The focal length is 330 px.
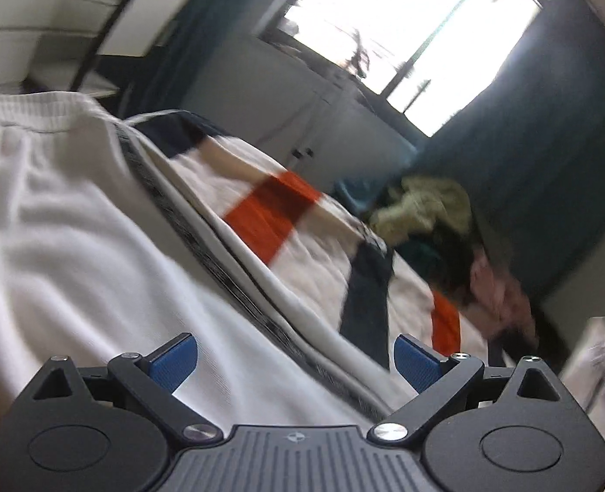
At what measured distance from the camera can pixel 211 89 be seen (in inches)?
62.96

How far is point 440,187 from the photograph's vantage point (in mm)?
1468

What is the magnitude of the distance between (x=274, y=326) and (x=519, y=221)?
1.89 meters

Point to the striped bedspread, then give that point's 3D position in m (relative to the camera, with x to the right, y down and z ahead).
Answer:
[267,213], at (-0.052, -0.049, 0.496)

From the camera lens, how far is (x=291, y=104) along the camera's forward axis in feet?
5.22

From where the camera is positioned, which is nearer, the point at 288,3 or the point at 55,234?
the point at 55,234

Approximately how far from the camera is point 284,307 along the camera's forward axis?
0.32 metres

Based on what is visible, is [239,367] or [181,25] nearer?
[239,367]

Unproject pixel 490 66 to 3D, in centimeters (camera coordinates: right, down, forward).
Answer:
(107.6, -103.4, 143.4)

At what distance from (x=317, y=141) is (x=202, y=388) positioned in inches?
62.99

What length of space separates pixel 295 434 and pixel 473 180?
180.9 centimetres

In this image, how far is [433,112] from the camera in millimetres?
1643

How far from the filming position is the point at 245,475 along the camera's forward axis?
4.8 cm

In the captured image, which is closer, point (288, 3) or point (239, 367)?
point (239, 367)

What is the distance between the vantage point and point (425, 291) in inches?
25.81

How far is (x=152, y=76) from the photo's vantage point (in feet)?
4.78

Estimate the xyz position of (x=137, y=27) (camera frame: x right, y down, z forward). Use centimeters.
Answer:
(-59.8, -81.3, 89.1)

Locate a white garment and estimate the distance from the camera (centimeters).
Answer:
[54, 235], 17.7 centimeters
